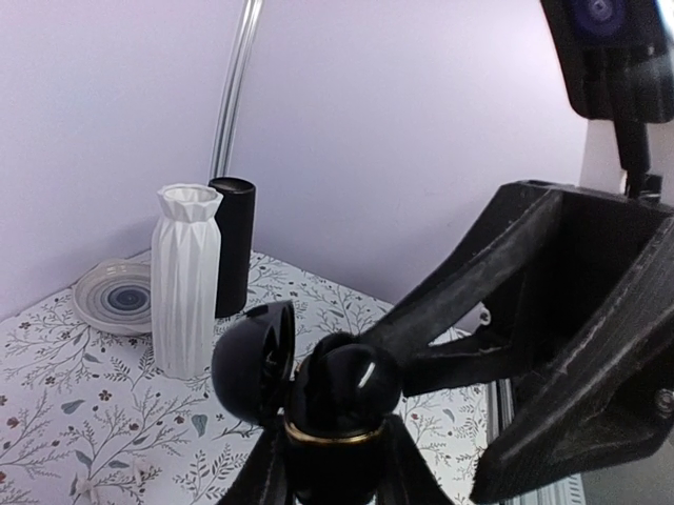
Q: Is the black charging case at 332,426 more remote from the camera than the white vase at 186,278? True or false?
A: false
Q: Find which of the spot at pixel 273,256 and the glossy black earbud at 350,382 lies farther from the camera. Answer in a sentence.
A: Measured from the camera, the farther of the spot at pixel 273,256 and the glossy black earbud at 350,382 is the spot at pixel 273,256.
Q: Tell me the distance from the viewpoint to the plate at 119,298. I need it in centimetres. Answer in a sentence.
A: Seen from the camera, the plate at 119,298 lies at a depth of 50.5 centimetres.
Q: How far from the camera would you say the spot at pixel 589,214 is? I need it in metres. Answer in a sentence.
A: From the lens, the spot at pixel 589,214 is about 0.092 metres away.
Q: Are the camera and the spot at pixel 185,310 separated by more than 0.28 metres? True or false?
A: true
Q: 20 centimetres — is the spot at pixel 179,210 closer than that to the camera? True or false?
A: false
